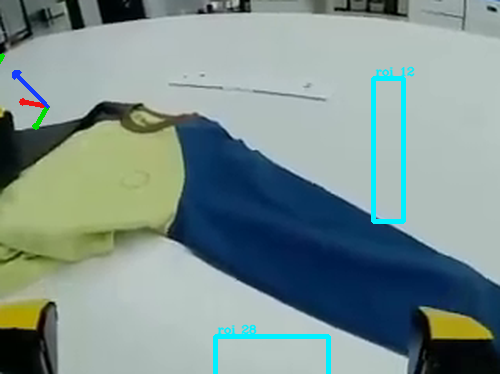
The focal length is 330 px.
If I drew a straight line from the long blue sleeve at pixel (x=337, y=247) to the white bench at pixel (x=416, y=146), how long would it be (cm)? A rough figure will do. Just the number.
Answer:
19
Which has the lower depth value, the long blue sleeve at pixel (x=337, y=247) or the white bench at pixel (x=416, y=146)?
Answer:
long blue sleeve
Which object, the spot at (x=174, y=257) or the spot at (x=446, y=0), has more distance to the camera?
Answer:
spot at (x=446, y=0)
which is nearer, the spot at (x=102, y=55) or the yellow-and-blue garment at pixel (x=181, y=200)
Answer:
yellow-and-blue garment at pixel (x=181, y=200)
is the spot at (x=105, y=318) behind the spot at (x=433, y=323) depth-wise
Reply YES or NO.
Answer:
YES
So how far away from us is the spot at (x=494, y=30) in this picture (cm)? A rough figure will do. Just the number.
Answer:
154
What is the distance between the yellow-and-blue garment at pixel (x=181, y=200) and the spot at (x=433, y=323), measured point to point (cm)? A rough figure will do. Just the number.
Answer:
25
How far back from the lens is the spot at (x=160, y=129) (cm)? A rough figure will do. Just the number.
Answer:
42
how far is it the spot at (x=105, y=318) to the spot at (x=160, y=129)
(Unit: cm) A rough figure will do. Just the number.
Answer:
26
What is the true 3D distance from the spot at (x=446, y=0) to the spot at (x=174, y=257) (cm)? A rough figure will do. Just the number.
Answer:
225
